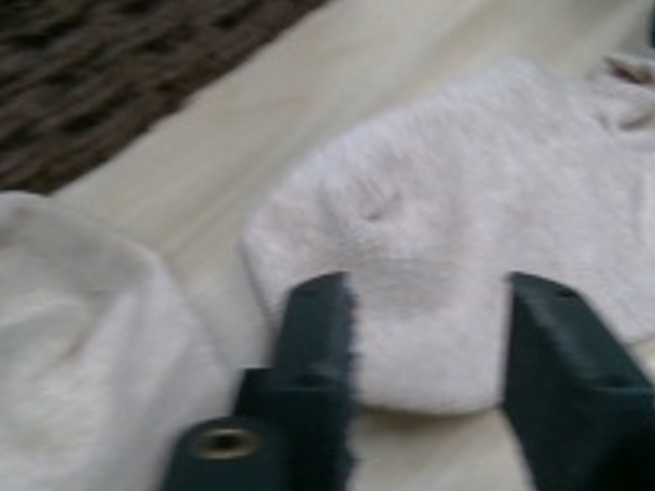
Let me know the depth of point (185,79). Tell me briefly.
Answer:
Depth: 20.6 cm.
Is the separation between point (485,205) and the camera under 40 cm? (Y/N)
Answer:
Y.
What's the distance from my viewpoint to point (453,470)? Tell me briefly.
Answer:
About 14.6 cm.
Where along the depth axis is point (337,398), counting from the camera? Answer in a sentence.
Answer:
Point (337,398) sits about 7.7 cm away.
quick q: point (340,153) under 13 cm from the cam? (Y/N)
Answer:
N.
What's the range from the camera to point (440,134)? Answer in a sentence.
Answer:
It's roughly 18.4 cm from the lens.
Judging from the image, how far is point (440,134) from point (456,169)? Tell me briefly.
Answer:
1.1 cm or so.
